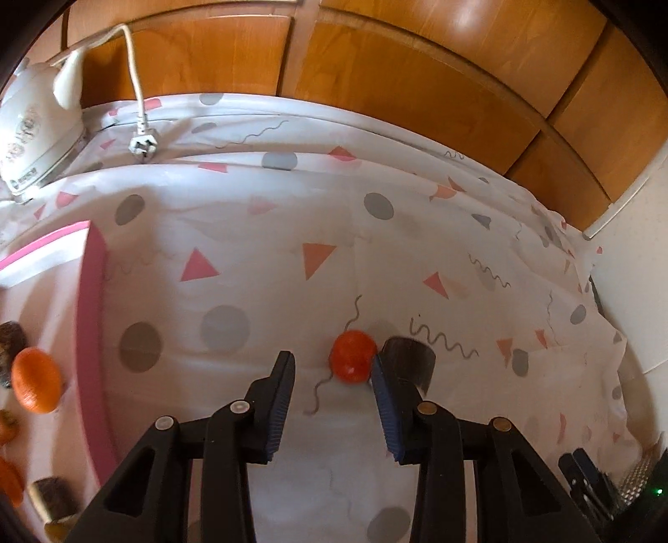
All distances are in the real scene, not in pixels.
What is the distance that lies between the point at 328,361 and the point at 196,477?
0.11 m

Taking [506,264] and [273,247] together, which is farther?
[506,264]

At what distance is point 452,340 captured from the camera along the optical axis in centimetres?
18.4

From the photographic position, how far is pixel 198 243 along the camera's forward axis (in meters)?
0.16

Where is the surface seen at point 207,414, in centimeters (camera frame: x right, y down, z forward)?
(-6.7, 6.7, 11.5)

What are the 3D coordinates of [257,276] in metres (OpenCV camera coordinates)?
(-0.049, -0.010, 0.163)

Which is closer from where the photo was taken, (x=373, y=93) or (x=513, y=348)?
(x=513, y=348)

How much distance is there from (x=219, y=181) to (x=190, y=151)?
0.256 feet

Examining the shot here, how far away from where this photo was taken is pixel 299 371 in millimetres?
143

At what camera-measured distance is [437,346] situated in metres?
0.18

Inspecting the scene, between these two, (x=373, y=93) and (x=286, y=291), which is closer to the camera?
(x=286, y=291)

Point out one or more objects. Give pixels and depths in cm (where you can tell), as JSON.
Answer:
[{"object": "small red fruit", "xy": [353, 356], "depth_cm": 13.4}, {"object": "orange fruit", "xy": [36, 385]}, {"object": "pink tray", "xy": [90, 334]}, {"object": "patterned cloth", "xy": [251, 234], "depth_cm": 17.7}]

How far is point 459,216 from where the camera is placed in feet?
0.81

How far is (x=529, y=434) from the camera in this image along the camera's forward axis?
158 mm

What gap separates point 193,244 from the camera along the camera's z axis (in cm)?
15.9

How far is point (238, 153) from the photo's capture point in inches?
7.40

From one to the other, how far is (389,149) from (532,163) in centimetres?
29.2

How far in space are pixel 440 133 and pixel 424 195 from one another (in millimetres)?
161
